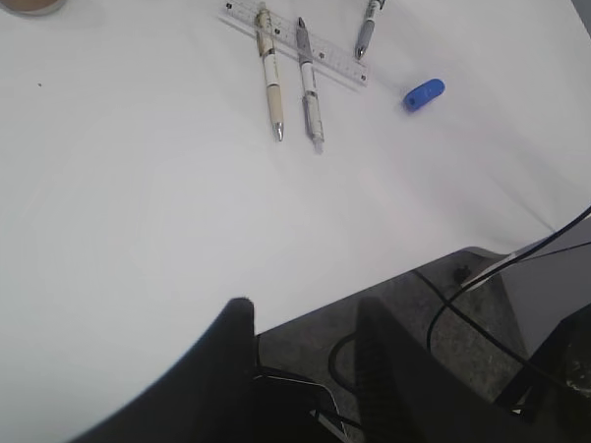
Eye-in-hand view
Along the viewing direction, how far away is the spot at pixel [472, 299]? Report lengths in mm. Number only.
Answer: 1426
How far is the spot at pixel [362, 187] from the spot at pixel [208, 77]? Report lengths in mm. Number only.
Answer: 175
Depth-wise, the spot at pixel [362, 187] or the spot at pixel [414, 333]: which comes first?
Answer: spot at pixel [362, 187]
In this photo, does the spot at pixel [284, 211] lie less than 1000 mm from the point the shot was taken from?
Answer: Yes
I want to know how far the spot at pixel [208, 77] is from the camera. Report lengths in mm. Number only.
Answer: 426
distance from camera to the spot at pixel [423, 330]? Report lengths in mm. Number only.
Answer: 1319
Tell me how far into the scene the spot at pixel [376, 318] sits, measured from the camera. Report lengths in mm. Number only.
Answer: 104
